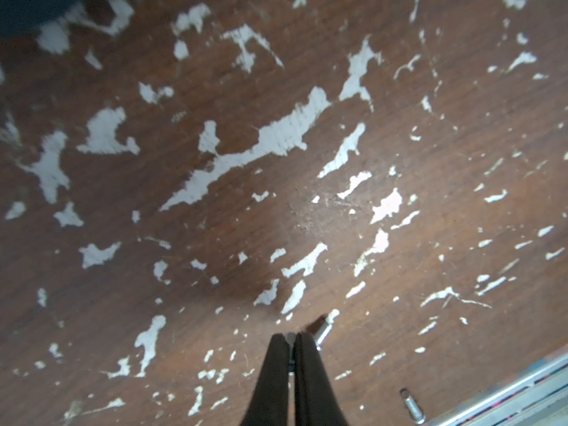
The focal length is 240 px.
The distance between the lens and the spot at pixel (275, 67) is 0.075 metres.
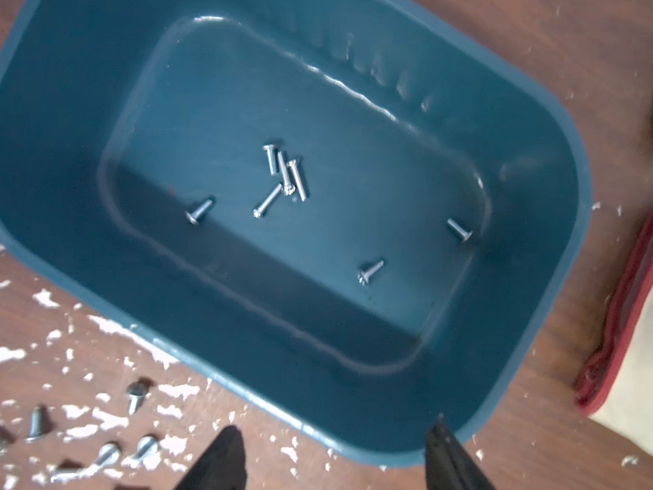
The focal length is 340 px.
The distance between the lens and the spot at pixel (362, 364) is 0.201 metres.
